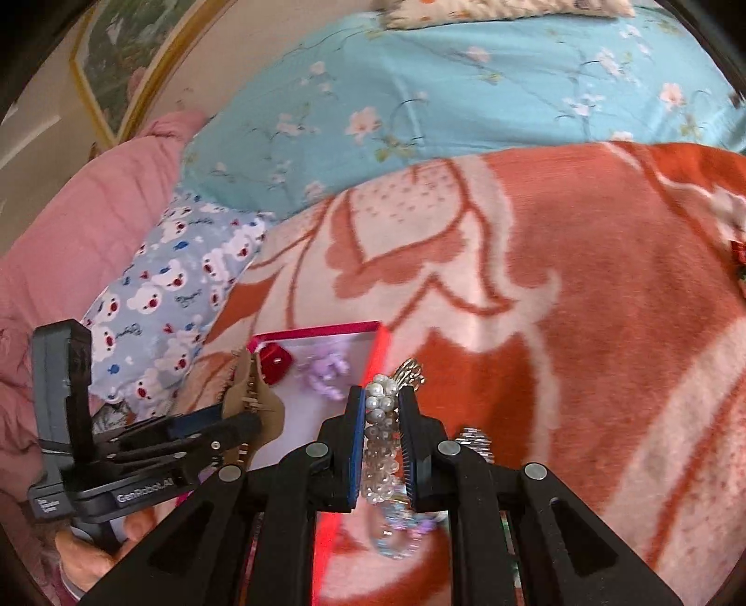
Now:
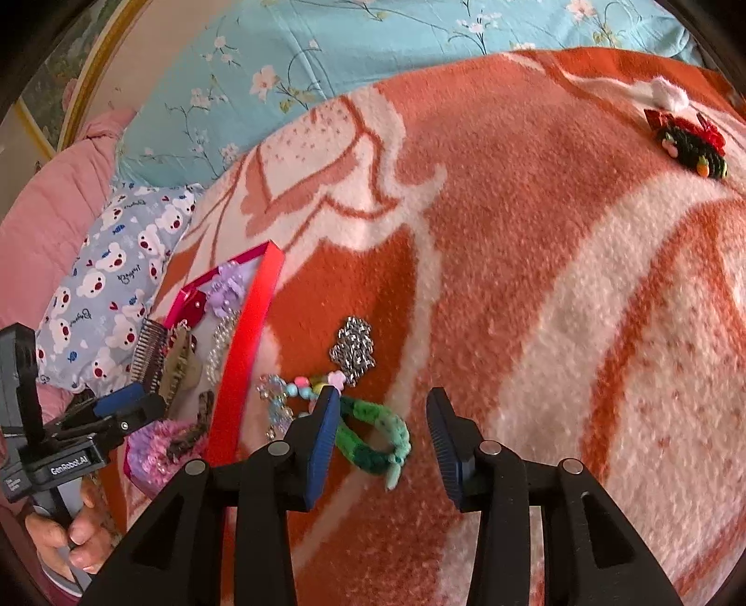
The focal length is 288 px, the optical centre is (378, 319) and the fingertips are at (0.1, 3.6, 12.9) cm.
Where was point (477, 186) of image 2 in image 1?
[591, 309]
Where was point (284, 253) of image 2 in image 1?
[388, 333]
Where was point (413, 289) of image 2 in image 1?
[532, 411]
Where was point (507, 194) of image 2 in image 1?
[618, 327]
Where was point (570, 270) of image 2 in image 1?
[661, 419]
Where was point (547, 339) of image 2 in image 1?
[636, 477]
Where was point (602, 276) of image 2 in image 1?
[680, 426]
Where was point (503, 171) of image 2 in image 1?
[614, 298]
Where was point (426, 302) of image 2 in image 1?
[546, 429]
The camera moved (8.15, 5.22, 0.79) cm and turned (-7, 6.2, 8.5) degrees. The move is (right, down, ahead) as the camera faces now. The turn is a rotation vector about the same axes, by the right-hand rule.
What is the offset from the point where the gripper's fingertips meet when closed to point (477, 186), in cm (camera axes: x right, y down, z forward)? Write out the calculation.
In image 1: (591, 309)
Lens distortion: too large to triangulate
Estimated depth: about 22.0 cm
Right of the camera: about 8.6 cm
Down from the camera: about -11.6 cm
Offset = (right, down, depth) - fingertips = (8.6, -11.6, 22.0) - (0.1, 3.6, 12.9) = (8.5, -15.2, 9.1) cm
Would the fingertips close on that exact spot? no
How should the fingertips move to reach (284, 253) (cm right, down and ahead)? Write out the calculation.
In image 1: (388, 333)
Lens distortion: too large to triangulate
Estimated depth: about 30.7 cm
Right of the camera: about -10.7 cm
Down from the camera: about -7.4 cm
Offset = (right, down, depth) - fingertips = (-10.7, -7.4, 30.7) - (0.1, 3.6, 12.9) = (-10.8, -11.0, 17.8) cm
Would the fingertips close on that exact spot? no
